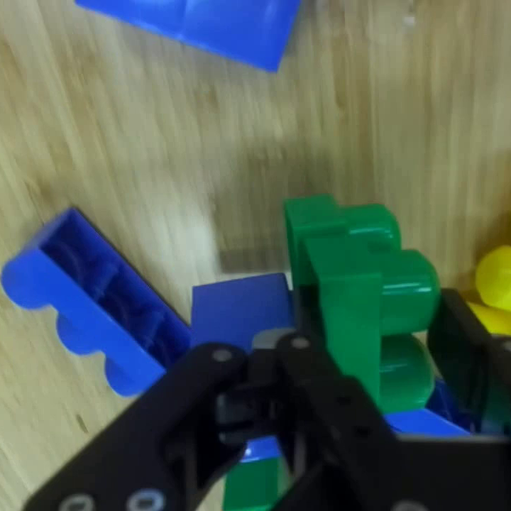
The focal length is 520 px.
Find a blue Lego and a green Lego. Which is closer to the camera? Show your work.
Blue Lego: at (69, 274), depth ≈ 21.3 cm
Green Lego: at (375, 281), depth ≈ 14.8 cm
Depths: 14.8 < 21.3
Closer to the camera: green Lego
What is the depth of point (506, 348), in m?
0.13
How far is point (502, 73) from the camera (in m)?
0.19
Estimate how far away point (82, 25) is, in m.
0.19
